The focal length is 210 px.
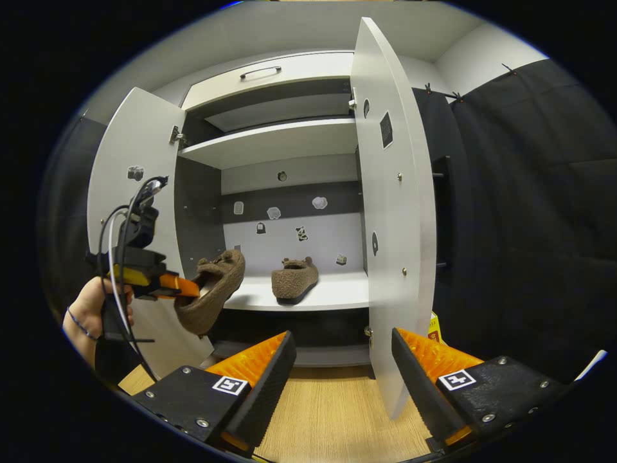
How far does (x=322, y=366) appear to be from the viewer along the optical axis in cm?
42.1

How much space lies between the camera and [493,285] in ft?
2.095

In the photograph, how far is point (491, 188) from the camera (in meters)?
0.658

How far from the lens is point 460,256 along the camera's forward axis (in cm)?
77.4

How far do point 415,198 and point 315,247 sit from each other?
0.579 m

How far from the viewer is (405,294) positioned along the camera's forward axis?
0.591ft

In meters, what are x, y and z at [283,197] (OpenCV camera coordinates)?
(-0.089, -0.134, 0.709)

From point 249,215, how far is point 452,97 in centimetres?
144.1

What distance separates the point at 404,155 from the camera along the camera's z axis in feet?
0.505

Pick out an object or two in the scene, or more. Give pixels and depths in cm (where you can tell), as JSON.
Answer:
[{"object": "handle", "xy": [260, 70]}, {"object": "black cloth wall", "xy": [536, 225]}, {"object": "light wooden floor", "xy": [331, 418]}, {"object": "shelf", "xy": [337, 292], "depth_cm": 48.5}]

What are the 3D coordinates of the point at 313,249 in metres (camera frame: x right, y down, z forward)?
(0.018, 0.070, 0.713)

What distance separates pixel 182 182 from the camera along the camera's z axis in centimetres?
50.4

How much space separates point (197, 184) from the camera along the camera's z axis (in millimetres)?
581

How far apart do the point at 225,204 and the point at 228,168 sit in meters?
0.156

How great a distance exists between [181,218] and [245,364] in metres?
0.533

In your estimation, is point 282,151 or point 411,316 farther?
point 282,151

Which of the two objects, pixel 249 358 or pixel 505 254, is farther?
pixel 505 254

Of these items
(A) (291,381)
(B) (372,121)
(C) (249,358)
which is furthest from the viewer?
(A) (291,381)
